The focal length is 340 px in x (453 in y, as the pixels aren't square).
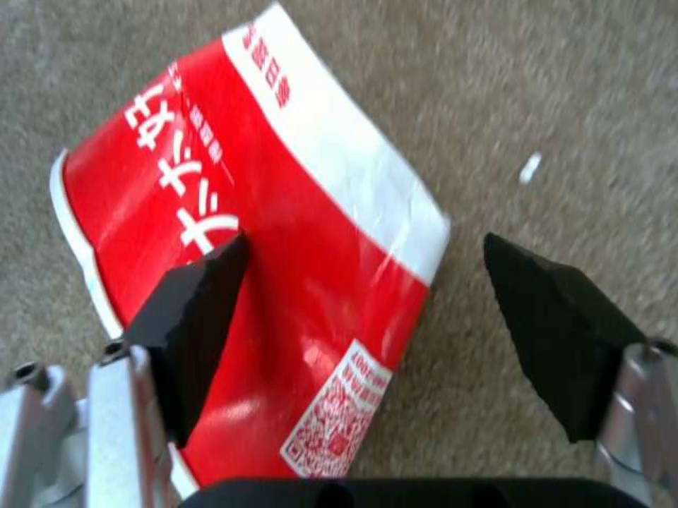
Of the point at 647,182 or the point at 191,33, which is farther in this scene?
the point at 191,33

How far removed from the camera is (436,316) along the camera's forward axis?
13.0cm

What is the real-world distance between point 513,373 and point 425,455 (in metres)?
0.039

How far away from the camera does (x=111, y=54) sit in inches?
6.45

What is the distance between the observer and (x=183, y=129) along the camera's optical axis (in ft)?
0.470

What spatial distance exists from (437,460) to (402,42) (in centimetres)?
13.0

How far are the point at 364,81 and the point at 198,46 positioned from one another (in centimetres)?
8.0

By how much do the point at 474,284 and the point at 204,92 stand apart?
124 millimetres

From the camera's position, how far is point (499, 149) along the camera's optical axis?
14.0 cm

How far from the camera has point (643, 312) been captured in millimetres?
124

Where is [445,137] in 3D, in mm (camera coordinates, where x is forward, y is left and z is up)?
(143, -44, 36)

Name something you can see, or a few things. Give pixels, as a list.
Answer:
- flattened red-white paper cup (268, 232)

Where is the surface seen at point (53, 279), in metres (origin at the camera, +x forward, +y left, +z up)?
(0.144, 0.122, -0.008)

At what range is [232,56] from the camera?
0.462 feet

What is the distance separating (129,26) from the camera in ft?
0.546

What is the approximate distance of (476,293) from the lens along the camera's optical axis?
13.0 centimetres

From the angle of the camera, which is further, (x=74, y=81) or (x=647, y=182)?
(x=74, y=81)
